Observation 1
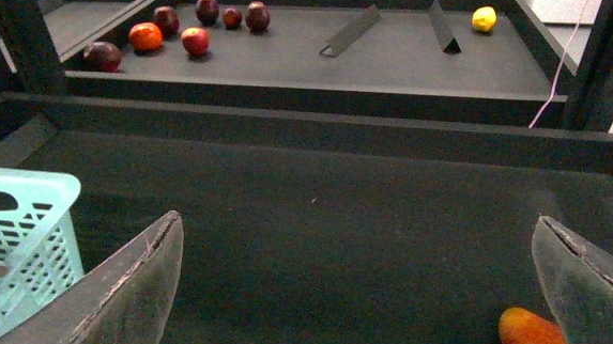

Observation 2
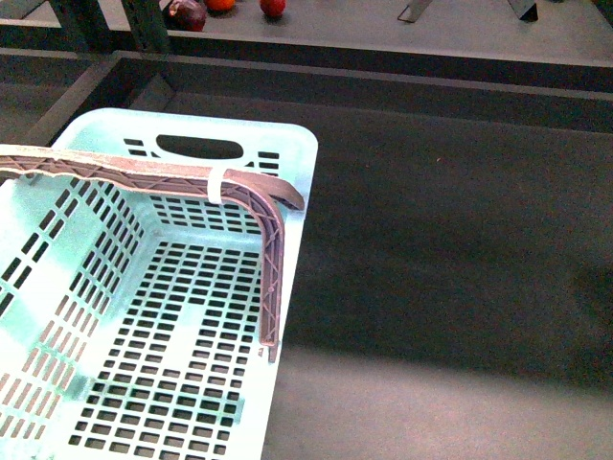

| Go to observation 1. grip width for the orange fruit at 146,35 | 0.1 metres |
